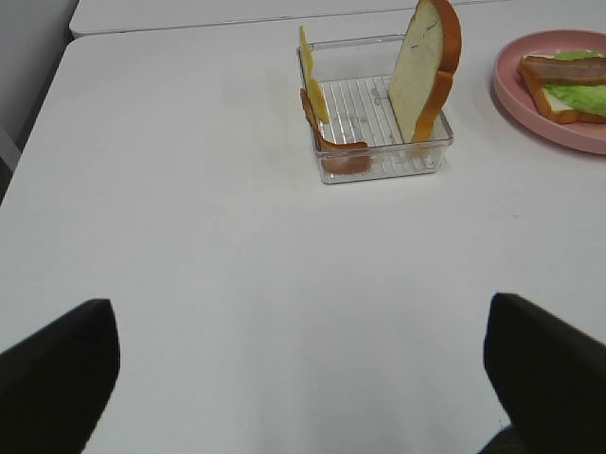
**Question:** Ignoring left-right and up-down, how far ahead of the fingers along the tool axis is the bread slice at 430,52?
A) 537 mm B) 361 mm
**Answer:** B) 361 mm

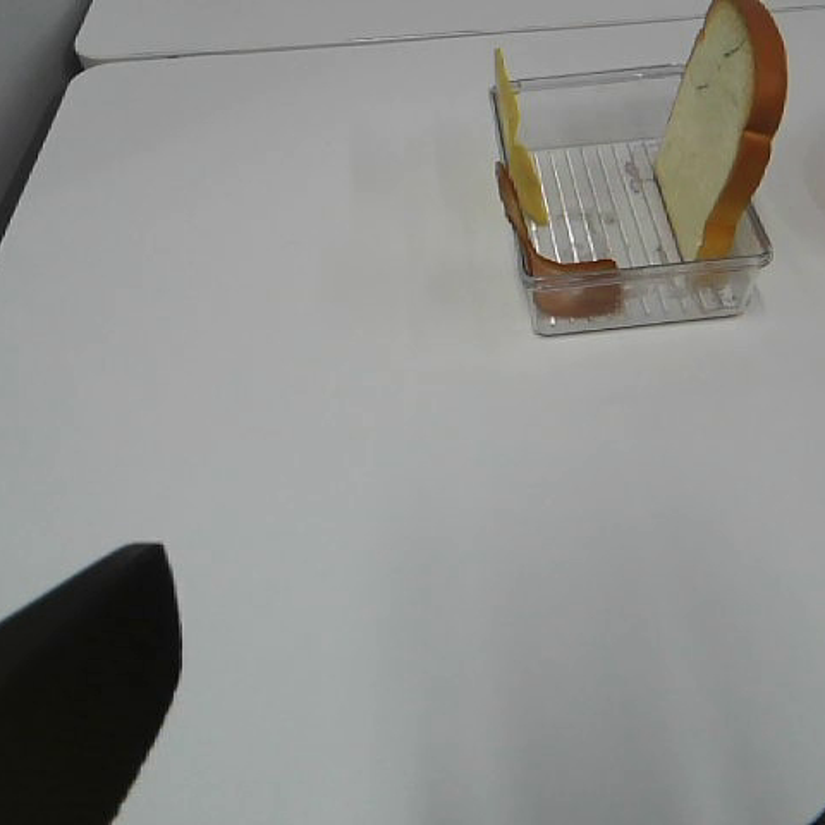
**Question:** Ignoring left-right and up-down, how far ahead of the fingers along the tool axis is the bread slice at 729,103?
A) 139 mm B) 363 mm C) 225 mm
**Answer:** B) 363 mm

